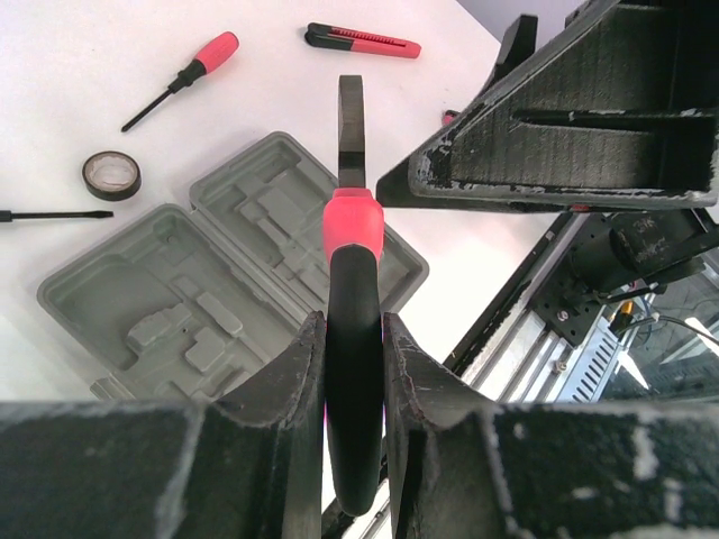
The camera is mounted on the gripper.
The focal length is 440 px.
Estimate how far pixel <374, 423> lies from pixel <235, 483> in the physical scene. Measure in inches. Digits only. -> 3.7
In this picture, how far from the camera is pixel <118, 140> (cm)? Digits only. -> 38.2
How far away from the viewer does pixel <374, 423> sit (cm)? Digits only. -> 12.9
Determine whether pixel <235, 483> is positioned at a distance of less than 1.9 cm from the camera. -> no
